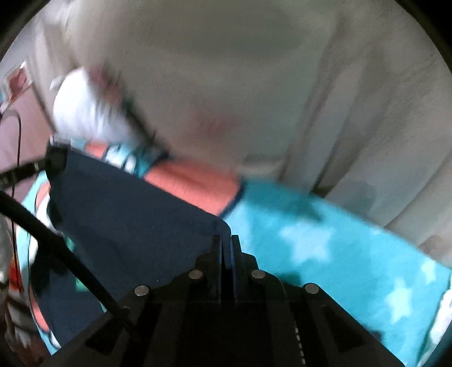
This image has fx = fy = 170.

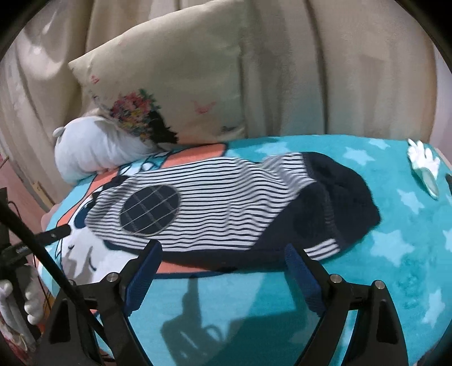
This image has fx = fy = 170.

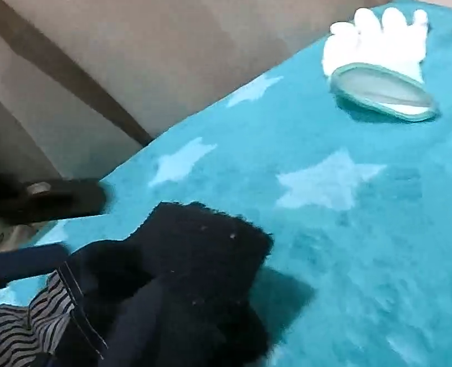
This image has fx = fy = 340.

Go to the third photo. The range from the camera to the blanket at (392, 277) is 11.0 cm.
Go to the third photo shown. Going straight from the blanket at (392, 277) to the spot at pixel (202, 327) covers 7.1 cm.
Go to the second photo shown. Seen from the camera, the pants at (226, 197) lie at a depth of 21.4 cm.
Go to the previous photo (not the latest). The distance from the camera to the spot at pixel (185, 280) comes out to 16.2 cm.
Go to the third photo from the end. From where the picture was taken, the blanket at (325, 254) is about 14.3 cm away.
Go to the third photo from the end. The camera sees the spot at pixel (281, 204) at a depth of 18.5 cm.
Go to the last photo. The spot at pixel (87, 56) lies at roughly 32.5 cm from the camera.
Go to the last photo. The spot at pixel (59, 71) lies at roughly 32.1 cm from the camera.
